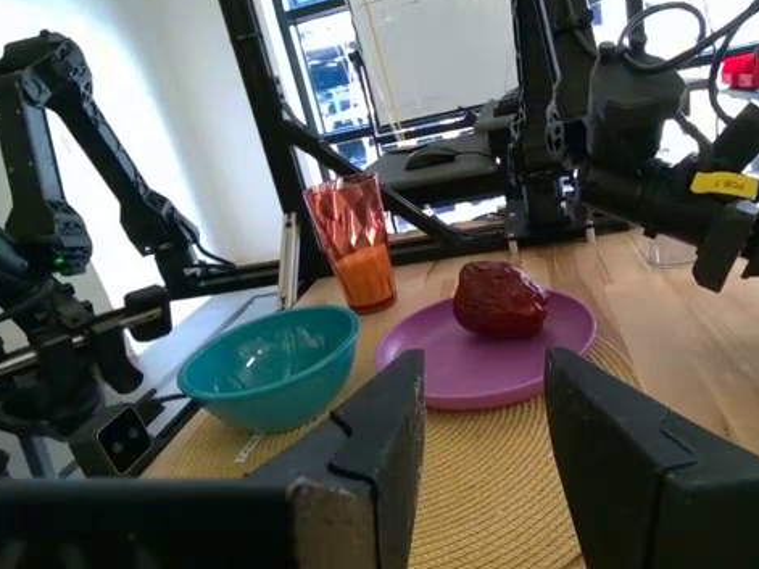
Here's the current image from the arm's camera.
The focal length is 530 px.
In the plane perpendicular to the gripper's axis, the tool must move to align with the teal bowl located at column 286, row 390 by 0.122 meters left and 0.154 meters down.
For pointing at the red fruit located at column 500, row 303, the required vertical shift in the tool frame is down.
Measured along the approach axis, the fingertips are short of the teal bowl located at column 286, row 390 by 0.236 meters.
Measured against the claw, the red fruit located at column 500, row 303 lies right.
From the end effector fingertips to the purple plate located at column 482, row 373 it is 0.345 meters.
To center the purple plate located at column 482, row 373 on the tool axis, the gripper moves 0.027 meters right and 0.174 meters down.
